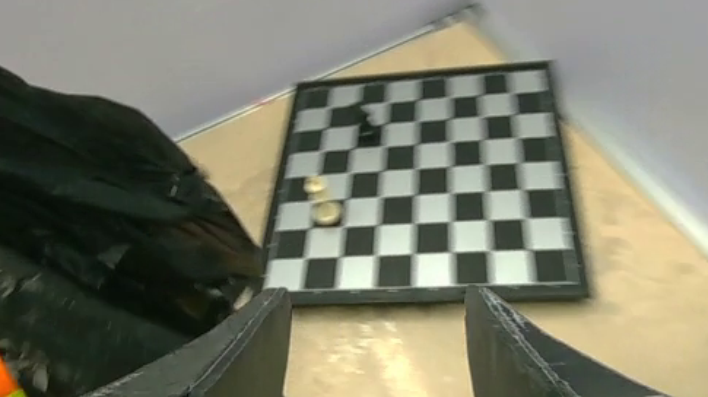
Compared with the chessboard located at <441, 164>, which side is the trash bag located at <57, 221> on in the image, left or right? -> left
Is the chessboard located at <441, 164> less than 40 cm wide from edge to edge? -> Yes.
Depth relative to the camera, the chessboard located at <441, 164> vs the trash bag located at <57, 221>: closer or farther? -> farther
